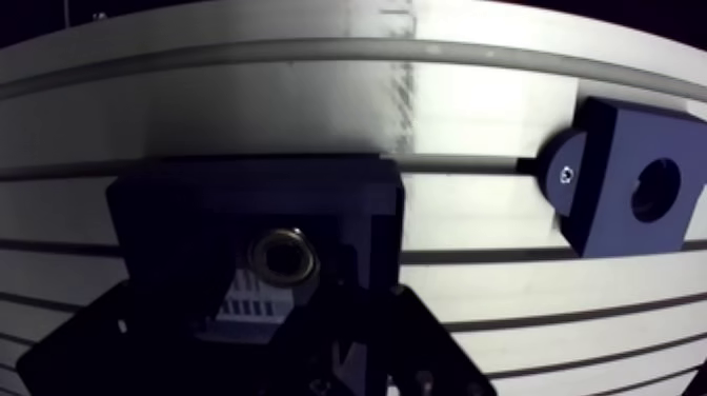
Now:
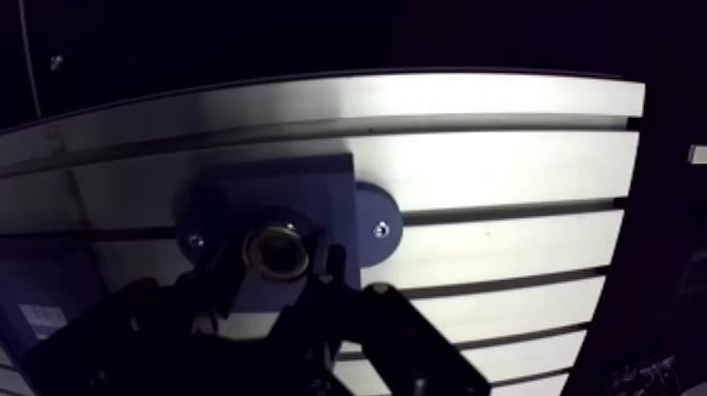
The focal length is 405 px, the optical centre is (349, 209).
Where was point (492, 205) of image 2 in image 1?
out of view
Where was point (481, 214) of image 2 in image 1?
out of view
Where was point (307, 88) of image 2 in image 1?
[676, 50]
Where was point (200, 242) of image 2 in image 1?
[569, 179]
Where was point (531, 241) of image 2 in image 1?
out of view
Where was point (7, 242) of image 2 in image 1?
[226, 165]
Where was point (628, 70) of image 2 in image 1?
out of view
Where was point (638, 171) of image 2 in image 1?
out of view
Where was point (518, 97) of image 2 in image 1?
out of view
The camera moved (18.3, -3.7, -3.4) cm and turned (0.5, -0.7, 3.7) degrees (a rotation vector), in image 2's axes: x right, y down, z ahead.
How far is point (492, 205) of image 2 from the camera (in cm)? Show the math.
Match in image 1: out of view, so can't triangulate
Estimated depth ≈ 21.2 cm
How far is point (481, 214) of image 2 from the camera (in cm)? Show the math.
Match in image 1: out of view, so can't triangulate
Estimated depth ≈ 21.2 cm
